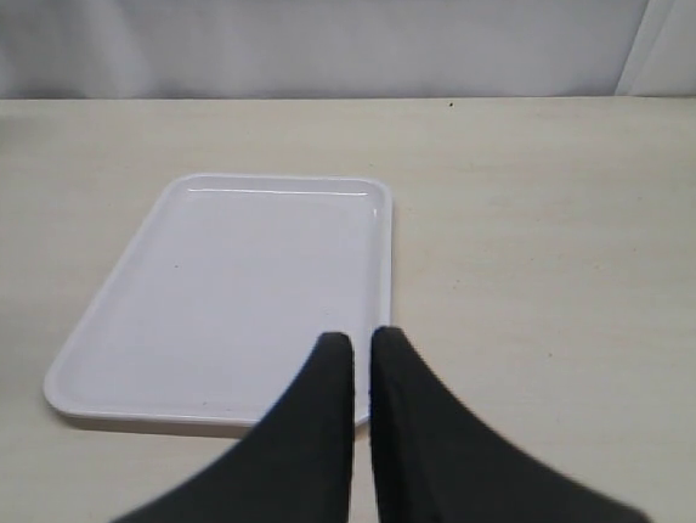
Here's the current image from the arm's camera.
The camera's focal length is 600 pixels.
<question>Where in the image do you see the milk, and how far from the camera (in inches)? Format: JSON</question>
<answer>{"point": null, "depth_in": null}</answer>
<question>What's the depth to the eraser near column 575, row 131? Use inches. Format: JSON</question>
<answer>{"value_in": null}</answer>
